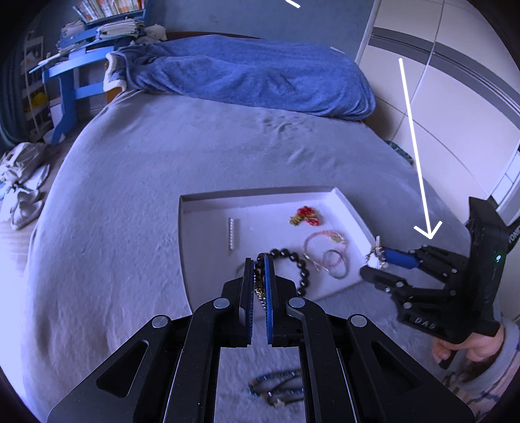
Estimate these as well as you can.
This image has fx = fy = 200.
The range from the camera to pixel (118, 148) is 15 inches.
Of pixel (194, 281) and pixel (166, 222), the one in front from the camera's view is pixel (194, 281).
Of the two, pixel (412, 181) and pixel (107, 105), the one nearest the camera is pixel (107, 105).
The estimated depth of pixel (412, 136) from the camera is 43 inches.
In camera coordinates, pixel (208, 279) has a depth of 9 inches.
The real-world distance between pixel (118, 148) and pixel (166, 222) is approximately 11 inches.
